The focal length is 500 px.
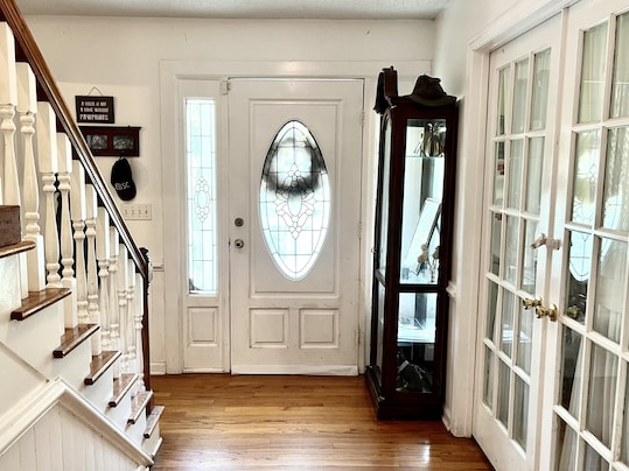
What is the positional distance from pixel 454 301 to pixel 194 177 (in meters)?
1.80

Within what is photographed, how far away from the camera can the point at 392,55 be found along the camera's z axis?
3.23 metres

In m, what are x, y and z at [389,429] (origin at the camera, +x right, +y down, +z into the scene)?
(0.40, 1.05, 2.73)

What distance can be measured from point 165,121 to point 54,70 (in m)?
0.75

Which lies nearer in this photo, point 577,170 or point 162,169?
point 577,170

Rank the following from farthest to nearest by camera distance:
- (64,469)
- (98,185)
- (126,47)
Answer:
(126,47)
(98,185)
(64,469)

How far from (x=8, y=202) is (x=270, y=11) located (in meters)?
2.21

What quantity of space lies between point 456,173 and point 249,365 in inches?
74.4

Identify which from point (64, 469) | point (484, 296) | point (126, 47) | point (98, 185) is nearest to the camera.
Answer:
point (64, 469)

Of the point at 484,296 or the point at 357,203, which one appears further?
the point at 357,203

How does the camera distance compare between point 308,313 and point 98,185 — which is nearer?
point 98,185

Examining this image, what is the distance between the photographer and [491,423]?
96.1 inches

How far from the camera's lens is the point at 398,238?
2.72 m

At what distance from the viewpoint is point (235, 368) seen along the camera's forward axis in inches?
135

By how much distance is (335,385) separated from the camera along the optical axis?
3304 millimetres

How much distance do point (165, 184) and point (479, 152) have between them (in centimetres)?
193

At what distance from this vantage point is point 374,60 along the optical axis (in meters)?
3.23

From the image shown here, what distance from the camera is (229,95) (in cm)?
322

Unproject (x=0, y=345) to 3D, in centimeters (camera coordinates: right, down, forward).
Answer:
(-76, 27, 119)

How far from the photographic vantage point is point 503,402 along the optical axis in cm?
236

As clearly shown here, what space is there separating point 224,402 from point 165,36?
231 centimetres

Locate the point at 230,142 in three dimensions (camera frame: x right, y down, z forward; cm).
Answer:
(-55, -61, 325)

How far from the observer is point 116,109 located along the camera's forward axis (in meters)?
3.17
